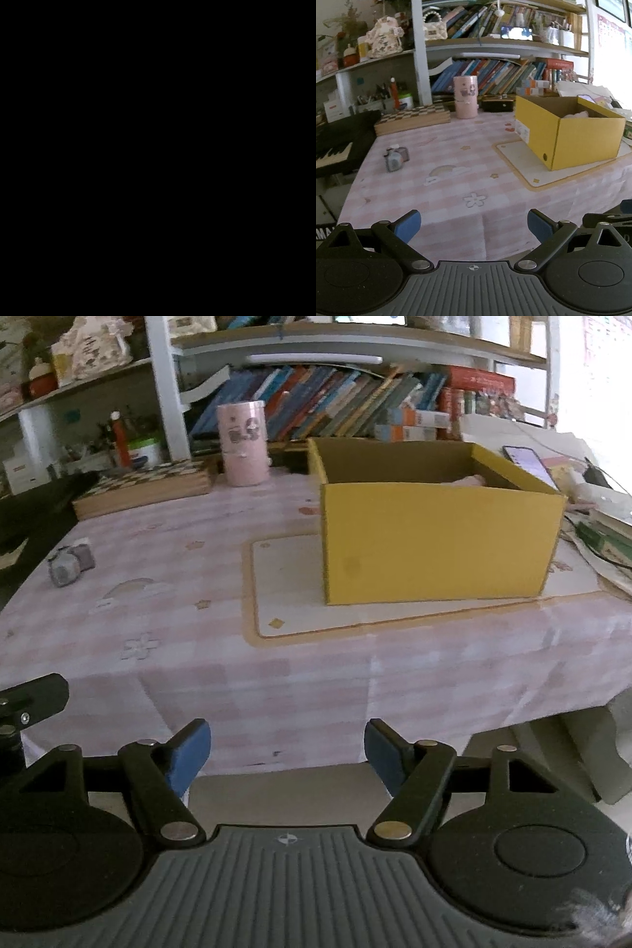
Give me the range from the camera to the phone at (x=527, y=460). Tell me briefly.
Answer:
Roughly 57.6 cm from the viewpoint.
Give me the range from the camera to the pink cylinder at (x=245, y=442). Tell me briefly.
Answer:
Roughly 58.1 cm from the viewpoint.
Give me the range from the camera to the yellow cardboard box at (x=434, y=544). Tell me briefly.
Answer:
Roughly 29.9 cm from the viewpoint.
